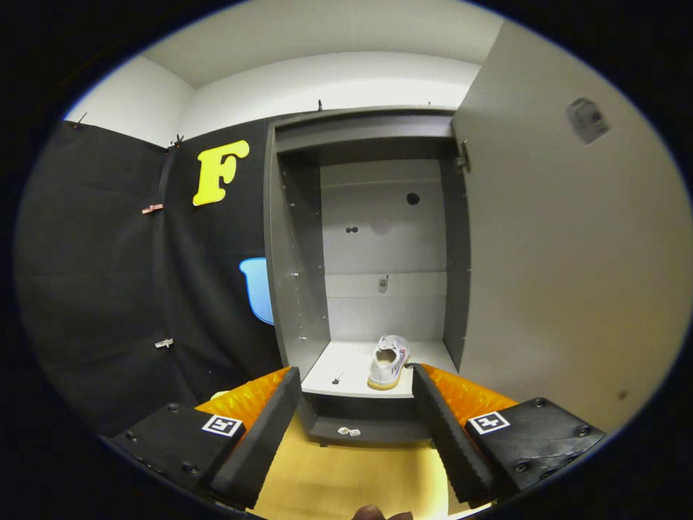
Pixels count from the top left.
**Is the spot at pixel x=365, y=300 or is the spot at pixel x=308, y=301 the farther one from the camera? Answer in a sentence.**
The spot at pixel x=365, y=300 is the farther one.

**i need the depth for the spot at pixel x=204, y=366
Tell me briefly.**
Around 836 millimetres.

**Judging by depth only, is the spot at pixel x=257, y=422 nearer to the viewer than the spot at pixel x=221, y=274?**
Yes.

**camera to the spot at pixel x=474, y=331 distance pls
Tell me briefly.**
About 380 millimetres.

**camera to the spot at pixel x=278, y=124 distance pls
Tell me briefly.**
Depth: 407 millimetres.

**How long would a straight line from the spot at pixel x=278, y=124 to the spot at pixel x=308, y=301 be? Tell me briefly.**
Approximately 472 millimetres.

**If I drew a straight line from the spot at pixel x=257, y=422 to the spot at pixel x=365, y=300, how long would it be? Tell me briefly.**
Best guess: 605 millimetres.

